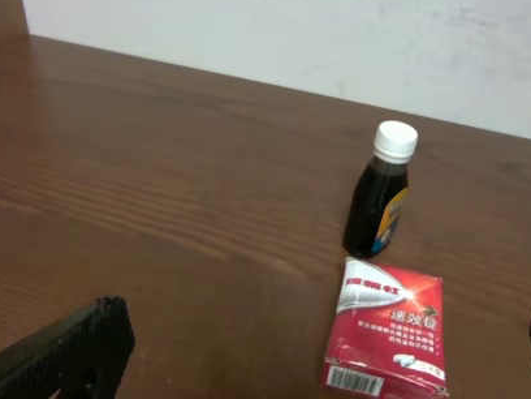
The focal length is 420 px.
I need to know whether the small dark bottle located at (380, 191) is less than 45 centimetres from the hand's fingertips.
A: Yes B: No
A
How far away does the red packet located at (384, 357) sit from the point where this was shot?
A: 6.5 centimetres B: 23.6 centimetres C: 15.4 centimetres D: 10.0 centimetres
B
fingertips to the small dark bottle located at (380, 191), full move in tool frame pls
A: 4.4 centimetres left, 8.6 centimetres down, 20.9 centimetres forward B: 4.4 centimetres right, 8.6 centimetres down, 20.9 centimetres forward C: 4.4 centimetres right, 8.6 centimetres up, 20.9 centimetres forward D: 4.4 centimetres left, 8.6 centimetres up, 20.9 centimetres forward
B
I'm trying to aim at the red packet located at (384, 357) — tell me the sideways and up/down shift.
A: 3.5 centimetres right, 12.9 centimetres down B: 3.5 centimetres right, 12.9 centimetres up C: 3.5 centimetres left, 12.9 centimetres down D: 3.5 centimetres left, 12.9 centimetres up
A
